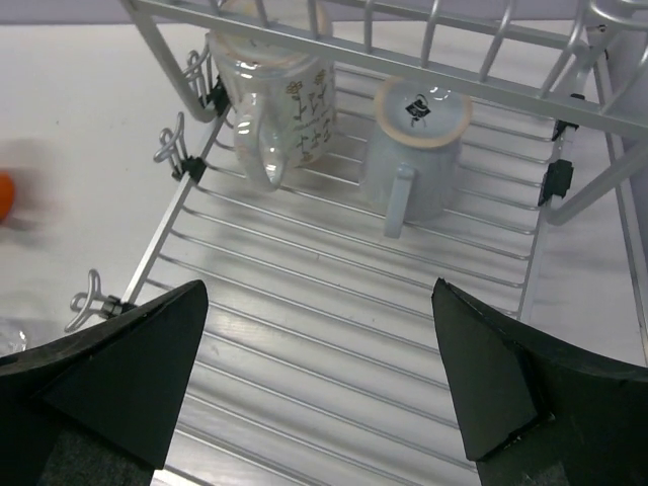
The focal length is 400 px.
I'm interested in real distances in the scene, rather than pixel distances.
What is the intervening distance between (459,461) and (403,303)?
136 mm

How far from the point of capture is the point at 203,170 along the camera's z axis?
35.8 cm

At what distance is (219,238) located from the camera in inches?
15.72

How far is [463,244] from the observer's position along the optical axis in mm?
380

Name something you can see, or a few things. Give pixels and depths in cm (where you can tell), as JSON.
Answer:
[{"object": "pale blue mug", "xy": [415, 152], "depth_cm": 27.0}, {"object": "clear patterned glass mug", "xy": [275, 101]}, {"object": "dish rack", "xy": [334, 334], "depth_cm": 36.2}]

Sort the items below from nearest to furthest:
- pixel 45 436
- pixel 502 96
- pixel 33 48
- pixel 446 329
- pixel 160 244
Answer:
pixel 45 436 < pixel 446 329 < pixel 502 96 < pixel 160 244 < pixel 33 48

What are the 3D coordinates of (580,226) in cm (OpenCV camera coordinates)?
(24.0, -1.4, 38.0)

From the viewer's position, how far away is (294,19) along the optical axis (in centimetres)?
27.2

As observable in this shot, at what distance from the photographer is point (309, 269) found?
15.06 inches

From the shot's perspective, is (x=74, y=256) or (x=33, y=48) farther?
(x=33, y=48)

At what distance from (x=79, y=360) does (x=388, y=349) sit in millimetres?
303

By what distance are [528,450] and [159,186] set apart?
42.2 cm

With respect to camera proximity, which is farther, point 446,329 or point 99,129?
point 99,129

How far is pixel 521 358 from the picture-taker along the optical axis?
0.080 meters

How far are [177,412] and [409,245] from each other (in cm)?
29.1

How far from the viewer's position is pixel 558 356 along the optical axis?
0.078 meters

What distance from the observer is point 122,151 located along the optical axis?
43.9 cm

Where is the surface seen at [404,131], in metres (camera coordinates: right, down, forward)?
(0.049, -0.074, 0.267)
